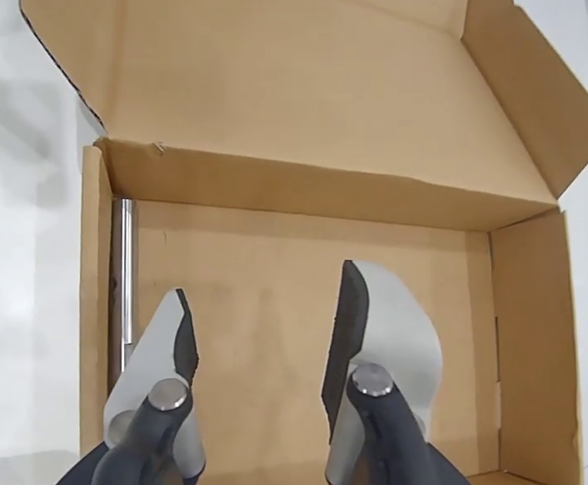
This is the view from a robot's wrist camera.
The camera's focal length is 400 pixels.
What's the z-distance of point (x=83, y=187) from the camera? A rough figure will do.
about 18 cm
What's the z-distance of the metal rod at (x=121, y=283) from the camera? A rough figure will do.
about 23 cm
What's the z-distance of point (x=267, y=433) from the camera? A rough figure will do.
about 25 cm
What's the z-distance of point (x=158, y=195) from the camera? A rough figure will do.
about 25 cm
What's the z-distance of point (x=51, y=172) from the camera? A rough figure will do.
about 24 cm
What's the z-distance of point (x=180, y=400) from the camera? A rough figure will do.
about 8 cm
Is point (x=151, y=22) less than 16 cm out from the lens? Write 1 for yes and 0 for no.
0
